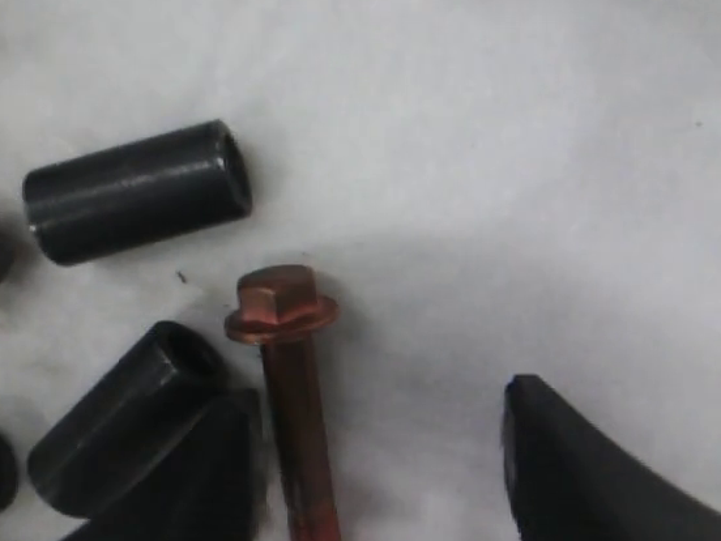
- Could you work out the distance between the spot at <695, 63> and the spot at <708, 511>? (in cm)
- 7.8 centimetres.
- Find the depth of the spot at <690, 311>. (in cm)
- 12.3 centimetres.
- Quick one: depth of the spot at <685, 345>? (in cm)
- 12.4 centimetres.
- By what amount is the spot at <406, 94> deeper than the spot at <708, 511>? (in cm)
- 3.5 centimetres.
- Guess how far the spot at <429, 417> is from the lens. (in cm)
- 12.1 centimetres.
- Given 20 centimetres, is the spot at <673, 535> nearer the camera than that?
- Yes.
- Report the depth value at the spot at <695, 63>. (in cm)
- 11.4 centimetres.
